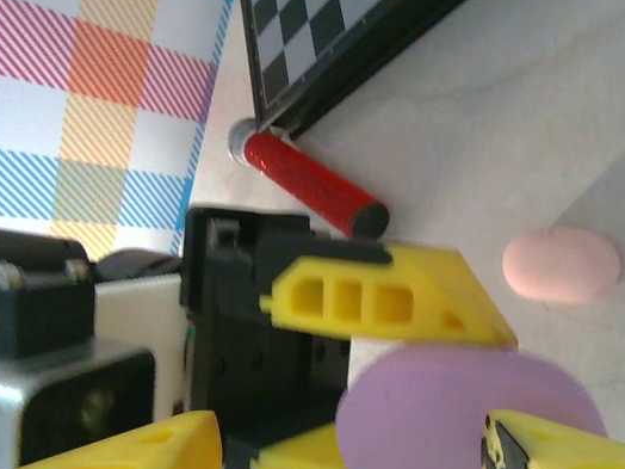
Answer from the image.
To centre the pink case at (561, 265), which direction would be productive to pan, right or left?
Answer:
right
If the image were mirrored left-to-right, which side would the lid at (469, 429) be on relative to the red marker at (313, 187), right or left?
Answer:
left
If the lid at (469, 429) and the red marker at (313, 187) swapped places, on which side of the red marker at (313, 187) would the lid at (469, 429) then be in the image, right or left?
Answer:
left
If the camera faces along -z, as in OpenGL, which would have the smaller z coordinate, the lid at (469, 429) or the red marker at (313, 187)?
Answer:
the red marker
